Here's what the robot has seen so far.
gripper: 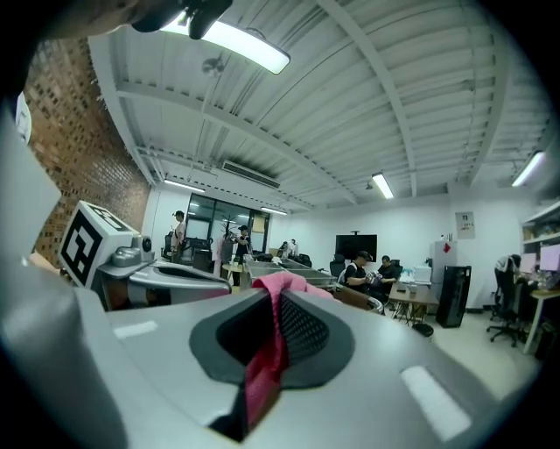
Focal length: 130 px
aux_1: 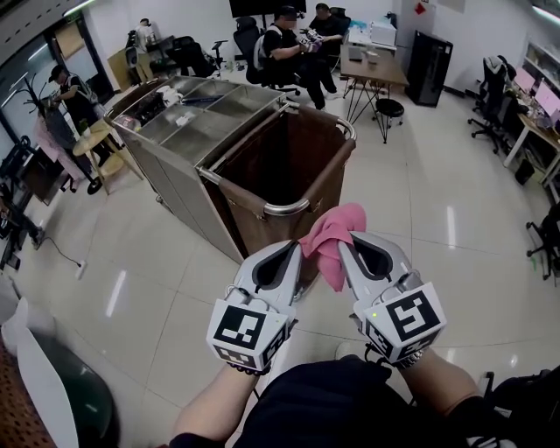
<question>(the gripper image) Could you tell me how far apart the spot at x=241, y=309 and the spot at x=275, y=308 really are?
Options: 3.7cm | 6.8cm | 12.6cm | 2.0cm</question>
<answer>3.7cm</answer>
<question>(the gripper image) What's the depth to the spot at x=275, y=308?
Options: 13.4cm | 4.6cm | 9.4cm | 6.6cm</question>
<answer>9.4cm</answer>
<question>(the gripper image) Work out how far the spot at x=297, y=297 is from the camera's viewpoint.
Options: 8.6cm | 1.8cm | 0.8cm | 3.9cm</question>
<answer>8.6cm</answer>
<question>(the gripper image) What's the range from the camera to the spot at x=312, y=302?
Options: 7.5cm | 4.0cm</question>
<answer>7.5cm</answer>
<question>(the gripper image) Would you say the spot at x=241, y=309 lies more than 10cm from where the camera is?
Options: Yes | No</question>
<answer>No</answer>
